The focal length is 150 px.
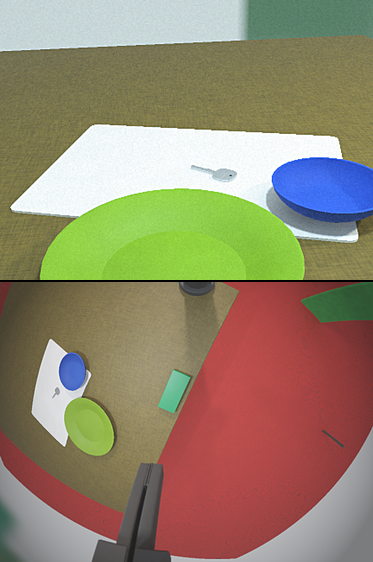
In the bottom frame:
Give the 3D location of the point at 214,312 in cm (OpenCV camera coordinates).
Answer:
(6.9, -27.3, 30.2)

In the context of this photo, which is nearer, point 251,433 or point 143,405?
point 143,405

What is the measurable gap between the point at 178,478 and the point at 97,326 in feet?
5.773

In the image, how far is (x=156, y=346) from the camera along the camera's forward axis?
34.1cm

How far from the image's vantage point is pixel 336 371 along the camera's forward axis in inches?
45.09

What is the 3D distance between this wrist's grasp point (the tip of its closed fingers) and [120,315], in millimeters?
392

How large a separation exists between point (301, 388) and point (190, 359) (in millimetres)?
1567

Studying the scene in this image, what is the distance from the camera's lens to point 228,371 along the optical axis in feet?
4.090

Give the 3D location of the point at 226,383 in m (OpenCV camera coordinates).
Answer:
(0.365, -0.349, 1.293)

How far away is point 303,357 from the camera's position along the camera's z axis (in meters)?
1.137

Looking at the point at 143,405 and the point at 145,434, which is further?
the point at 145,434

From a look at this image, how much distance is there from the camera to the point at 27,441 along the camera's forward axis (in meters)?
0.484

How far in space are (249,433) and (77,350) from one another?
156.7 centimetres

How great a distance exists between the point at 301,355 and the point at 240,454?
1.295m

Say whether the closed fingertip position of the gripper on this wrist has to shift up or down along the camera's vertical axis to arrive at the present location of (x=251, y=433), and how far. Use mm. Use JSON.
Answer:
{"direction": "down", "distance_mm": 77}

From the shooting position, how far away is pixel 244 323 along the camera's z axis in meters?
1.061

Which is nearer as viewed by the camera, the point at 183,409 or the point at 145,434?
the point at 145,434

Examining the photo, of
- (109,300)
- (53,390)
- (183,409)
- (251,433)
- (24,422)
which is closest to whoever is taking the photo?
(109,300)

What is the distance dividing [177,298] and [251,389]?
1.205m

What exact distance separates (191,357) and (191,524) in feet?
9.113

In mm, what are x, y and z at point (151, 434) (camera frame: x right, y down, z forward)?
(-106, 40, 444)

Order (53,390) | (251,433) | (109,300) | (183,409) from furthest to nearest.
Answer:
(251,433)
(183,409)
(53,390)
(109,300)

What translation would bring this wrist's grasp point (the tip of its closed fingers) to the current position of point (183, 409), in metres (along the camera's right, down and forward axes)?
(0.008, -0.161, 1.265)

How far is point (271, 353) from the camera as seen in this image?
115.9cm

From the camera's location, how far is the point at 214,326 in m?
0.318

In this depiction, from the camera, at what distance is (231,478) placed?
1771mm
